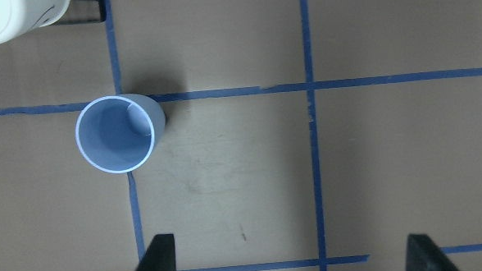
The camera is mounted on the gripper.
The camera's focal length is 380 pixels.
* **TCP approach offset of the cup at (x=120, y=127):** 31.1 centimetres
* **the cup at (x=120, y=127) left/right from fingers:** left: 18.6 centimetres
